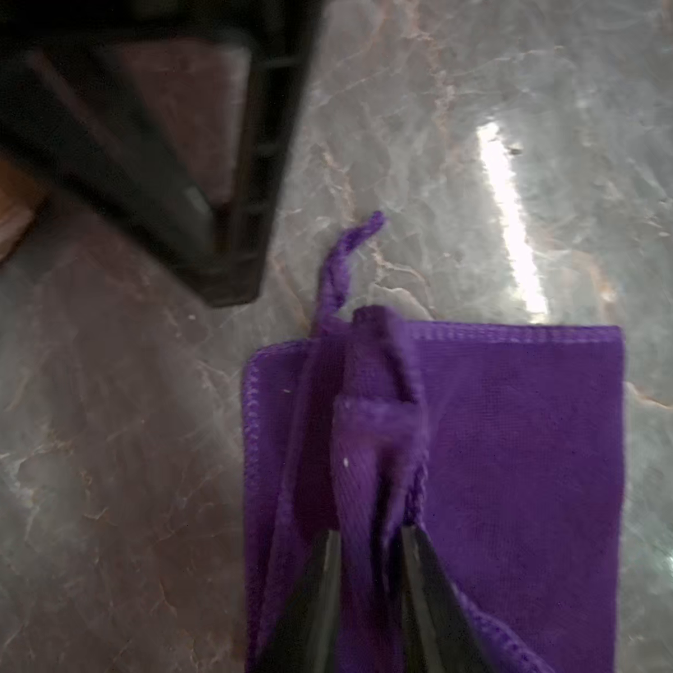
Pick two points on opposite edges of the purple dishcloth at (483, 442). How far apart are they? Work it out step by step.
Real size ≈ 15.5 cm
Edges: (245, 442), (622, 442)
Size in the image = 622 - 245 = 377 px
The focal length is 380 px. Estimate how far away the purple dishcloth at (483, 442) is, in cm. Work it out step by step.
Distance = focal length * real size / size in the image = 380 * 15.5 / 377 = 15.6 cm
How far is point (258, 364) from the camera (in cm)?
15.5
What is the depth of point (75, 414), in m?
0.16
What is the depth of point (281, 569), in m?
0.15
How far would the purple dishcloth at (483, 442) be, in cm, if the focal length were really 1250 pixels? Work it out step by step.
Distance = focal length * real size / size in the image = 1250 * 15.5 / 377 = 51.4 cm
